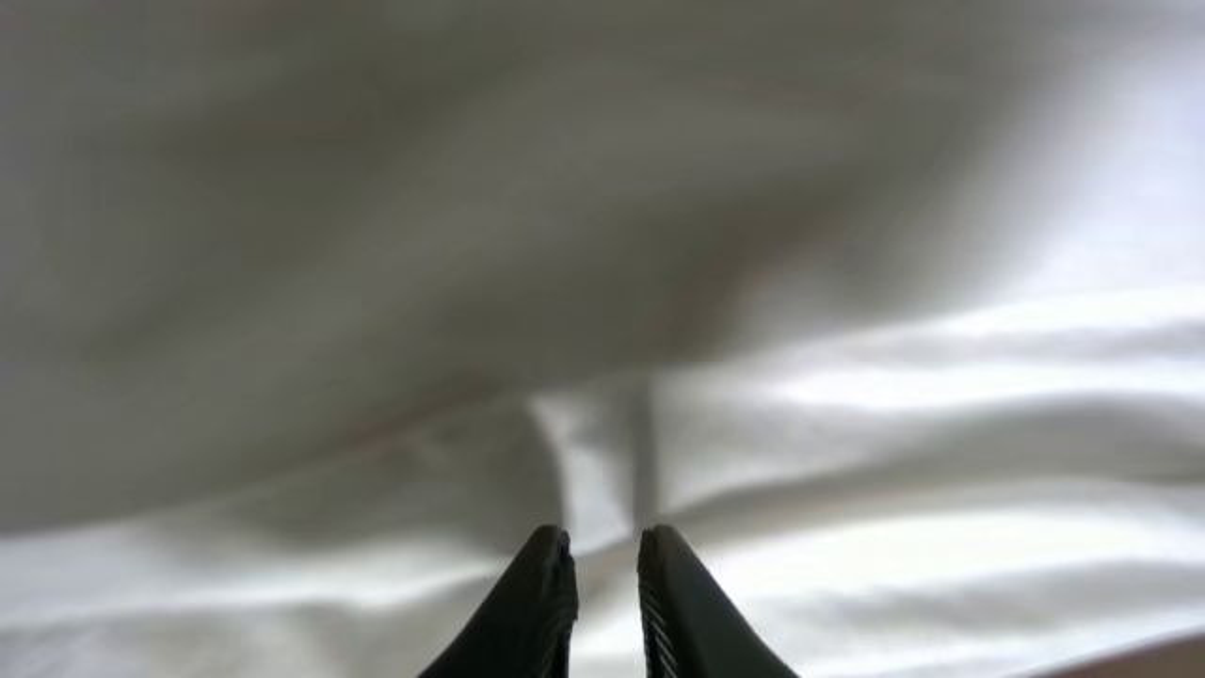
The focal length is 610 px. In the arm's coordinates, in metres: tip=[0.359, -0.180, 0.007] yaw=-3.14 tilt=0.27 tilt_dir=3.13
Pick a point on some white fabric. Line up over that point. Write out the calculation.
White fabric: at (479, 270)
Spot straight below the gripper: (585, 512)
Error right in the image ≈ -0.014 m
Error up in the image ≈ 0.044 m
Image right, in the arm's axes = (cos(yaw), sin(yaw)) = (cos(-3.14), sin(-3.14)) = (-1.000, -0.002)
Image up, in the arm's axes = (-sin(yaw), cos(yaw)) = (0.002, -1.000)
Move = error right × image right + error up × image up = -0.014 × (-1.000, -0.002) + 0.044 × (0.002, -1.000) = (0.014, -0.044) m
New position = tip + move = (0.359, -0.180) + (0.014, -0.044) = (0.373, -0.224) m
Length of the move = √(0.014² + (-0.044)²) = 0.046 m
Already lined up (within 0.02 m)? 0.046 ≥ 0.02, so no
